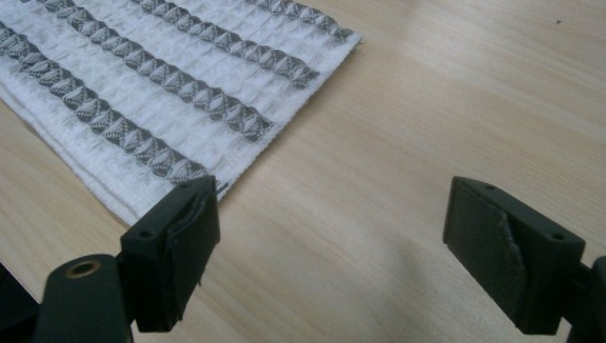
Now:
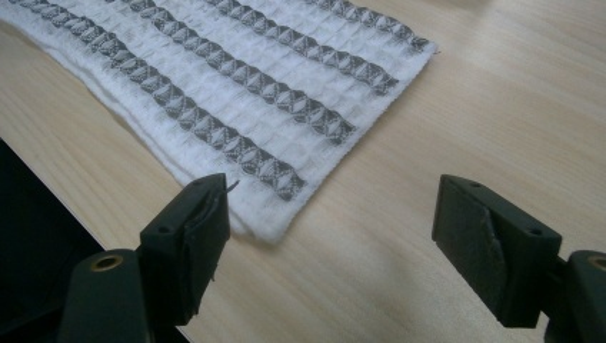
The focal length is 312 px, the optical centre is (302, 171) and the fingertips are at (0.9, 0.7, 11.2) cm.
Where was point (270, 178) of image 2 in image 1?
[182, 179]
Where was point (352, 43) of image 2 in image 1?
[275, 37]
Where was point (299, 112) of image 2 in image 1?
[215, 110]
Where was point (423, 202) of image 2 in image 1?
[341, 196]
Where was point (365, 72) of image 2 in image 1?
[285, 66]
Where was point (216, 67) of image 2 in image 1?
[135, 68]
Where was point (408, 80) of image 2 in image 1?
[328, 72]
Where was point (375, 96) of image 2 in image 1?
[294, 90]
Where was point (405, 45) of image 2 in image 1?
[327, 36]
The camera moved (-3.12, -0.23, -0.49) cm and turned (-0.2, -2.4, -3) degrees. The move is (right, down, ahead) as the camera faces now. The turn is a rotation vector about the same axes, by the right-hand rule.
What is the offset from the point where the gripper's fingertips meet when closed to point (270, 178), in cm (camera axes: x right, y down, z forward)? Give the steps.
Match in image 1: (182, 179)
Lens distortion: small
Without the rotation = (182, 179) rotated by (0.2, 2.4, 3) degrees = (197, 172)
Disparity in x = 197 - 270 = -73 px
Pixels from centre = 197 - 302 = -105 px
Depth = (focal length * move right - pixels from centre * move ahead) / disparity = (312 * (-3.12) - (-105) * (-0.49)) / (-73) = (-973.44 - 51.45) / (-73) = -1024.89 / (-73) = 14.0 cm
Right of the camera = (x - centre x) * depth / focal length = (270 - 302) * 14.0 / 312 = -1.4 cm
Down from the camera = (y - centre y) * depth / focal length = (178 - 171) * 14.0 / 312 = 0.3 cm
From the fingertips = (right, down, depth) - fingertips = (-1.4, 0.3, 14.0) - (0.9, 0.7, 11.2) = (-2.3, -0.4, 2.8) cm
Would closing now pinch that exact spot? no
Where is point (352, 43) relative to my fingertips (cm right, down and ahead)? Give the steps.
Match in image 1: (275, 37)
Lens distortion: small
Without the rotation = (275, 37) rotated by (0.2, 2.4, 3) degrees = (295, 35)
Disparity in x = 295 - 352 = -57 px
Pixels from centre = 295 - 302 = -7 px
Depth = (focal length * move right - pixels from centre * move ahead) / disparity = (312 * (-3.12) - (-7) * (-0.49)) / (-57) = (-973.44 - 3.43) / (-57) = -976.87 / (-57) = 17.1 cm
Right of the camera = (x - centre x) * depth / focal length = (352 - 302) * 17.1 / 312 = 2.7 cm
Down from the camera = (y - centre y) * depth / focal length = (43 - 171) * 17.1 / 312 = -7.0 cm
From the fingertips = (right, down, depth) - fingertips = (2.7, -7.0, 17.1) - (0.9, 0.7, 11.2) = (1.8, -7.7, 5.9) cm
Would closing now pinch that exact spot? no
